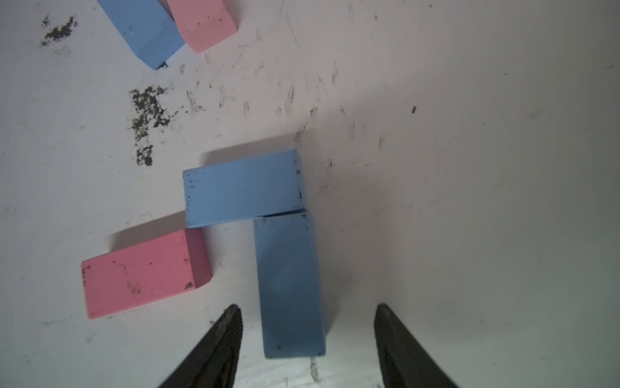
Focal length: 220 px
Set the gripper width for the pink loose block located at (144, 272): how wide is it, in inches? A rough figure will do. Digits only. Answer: 1
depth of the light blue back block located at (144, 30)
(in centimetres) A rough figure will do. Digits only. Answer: 12
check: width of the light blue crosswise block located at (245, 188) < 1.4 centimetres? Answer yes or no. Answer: No.
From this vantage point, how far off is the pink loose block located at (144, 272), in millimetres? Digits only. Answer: 110
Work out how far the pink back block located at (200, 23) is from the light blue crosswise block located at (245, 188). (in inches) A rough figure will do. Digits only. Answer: 4
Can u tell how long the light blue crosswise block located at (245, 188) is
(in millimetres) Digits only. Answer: 61
